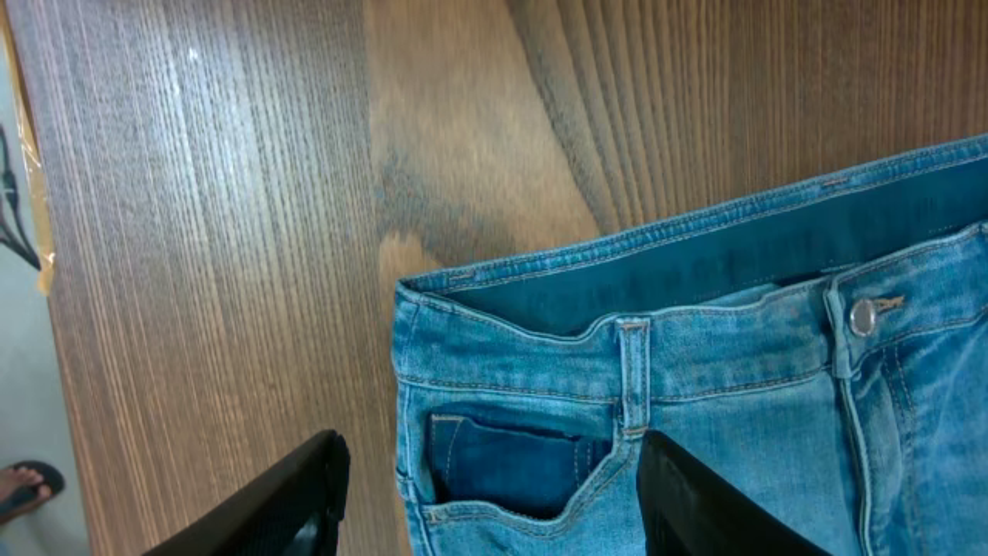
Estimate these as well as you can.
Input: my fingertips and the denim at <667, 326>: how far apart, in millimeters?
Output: 133 mm
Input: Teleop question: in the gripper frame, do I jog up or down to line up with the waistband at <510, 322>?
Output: down
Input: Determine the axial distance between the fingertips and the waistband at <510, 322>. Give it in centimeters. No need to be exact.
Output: 11 cm
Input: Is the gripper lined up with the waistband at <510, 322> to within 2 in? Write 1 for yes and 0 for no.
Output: 1
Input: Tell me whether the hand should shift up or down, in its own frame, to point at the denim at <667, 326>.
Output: down
